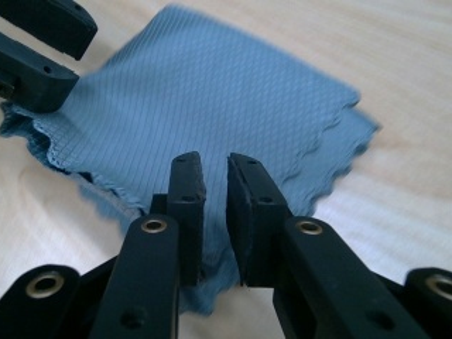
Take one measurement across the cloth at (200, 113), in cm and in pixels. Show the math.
Actual size ≈ 11.2 cm
Opposite edges: (105, 213), (267, 45)
Size in the image = sqrt((267 - 105)^2 + (213 - 45)^2) = 233 px
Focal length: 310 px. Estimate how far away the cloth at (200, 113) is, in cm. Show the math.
Distance from the camera = focal length * actual size / size in the image = 310 * 11.2 / 233 = 14.9 cm
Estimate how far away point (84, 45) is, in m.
0.150
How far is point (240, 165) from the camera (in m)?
0.092
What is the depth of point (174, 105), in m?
0.145
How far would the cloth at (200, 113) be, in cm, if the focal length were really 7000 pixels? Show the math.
Distance from the camera = focal length * actual size / size in the image = 7000 * 11.2 / 233 = 336.5 cm
